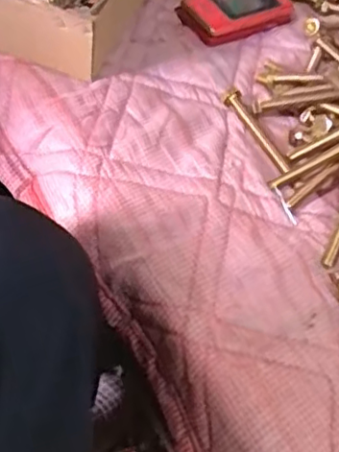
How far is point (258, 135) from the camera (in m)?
0.510
